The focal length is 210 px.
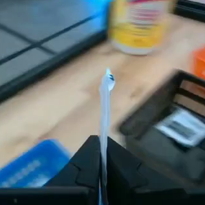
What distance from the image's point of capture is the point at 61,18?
272.0cm

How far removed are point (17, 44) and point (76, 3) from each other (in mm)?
1396

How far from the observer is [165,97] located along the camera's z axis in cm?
31.4

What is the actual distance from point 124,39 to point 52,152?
30.2cm

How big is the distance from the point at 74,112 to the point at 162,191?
28.4cm

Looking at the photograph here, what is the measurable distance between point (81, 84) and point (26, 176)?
0.661 ft

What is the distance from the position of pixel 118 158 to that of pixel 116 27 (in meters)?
0.40

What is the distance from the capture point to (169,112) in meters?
0.33

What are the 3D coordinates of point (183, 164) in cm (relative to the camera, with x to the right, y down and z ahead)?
(9.9, 7.7, 26.5)

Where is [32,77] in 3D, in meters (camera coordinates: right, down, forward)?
(-0.123, -0.043, 0.358)

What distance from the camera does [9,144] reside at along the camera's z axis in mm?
270

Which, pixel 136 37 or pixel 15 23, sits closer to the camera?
pixel 136 37

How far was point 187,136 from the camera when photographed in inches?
11.34

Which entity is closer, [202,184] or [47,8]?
[202,184]

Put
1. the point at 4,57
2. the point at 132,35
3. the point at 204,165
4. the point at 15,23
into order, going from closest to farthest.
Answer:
the point at 204,165 → the point at 132,35 → the point at 4,57 → the point at 15,23

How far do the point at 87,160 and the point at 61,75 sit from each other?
328mm

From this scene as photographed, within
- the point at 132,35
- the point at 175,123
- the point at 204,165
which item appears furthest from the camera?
the point at 132,35

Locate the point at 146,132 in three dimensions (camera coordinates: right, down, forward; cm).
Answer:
(6.0, 4.2, 29.7)

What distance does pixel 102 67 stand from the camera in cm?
41.2

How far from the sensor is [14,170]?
0.622ft

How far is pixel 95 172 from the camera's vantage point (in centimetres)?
6.6

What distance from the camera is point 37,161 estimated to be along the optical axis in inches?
8.14

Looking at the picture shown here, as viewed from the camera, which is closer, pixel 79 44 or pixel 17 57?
pixel 79 44
